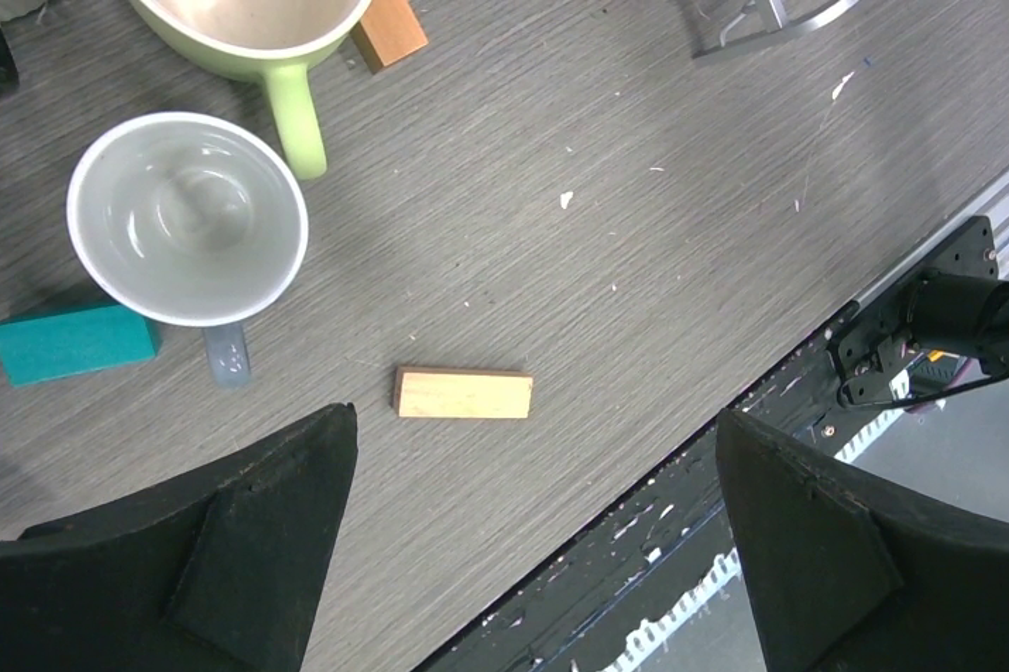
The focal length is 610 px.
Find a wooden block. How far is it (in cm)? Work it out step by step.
Position in the image: (442, 394)
Endpoints: (395, 392), (530, 394)
Size in pixels = sqrt((530 - 395)^2 + (394 - 392)^2) = 135 px
Actual size ≈ 7.5 cm
Depth = focal length * actual size / size in pixels = 610 * 7.5 / 135 = 33.9 cm
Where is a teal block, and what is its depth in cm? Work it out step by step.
Position in the image: (72, 342)
Endpoints: (70, 309), (83, 373)
Size in pixels = sqrt((83 - 70)^2 + (373 - 309)^2) = 65 px
Actual size ≈ 2.6 cm
Depth = focal length * actual size / size in pixels = 610 * 2.6 / 65 = 24.4 cm
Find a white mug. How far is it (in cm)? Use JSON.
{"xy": [185, 198], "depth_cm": 26.0}
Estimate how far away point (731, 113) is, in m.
0.388
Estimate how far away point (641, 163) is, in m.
0.366
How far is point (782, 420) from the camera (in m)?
0.469
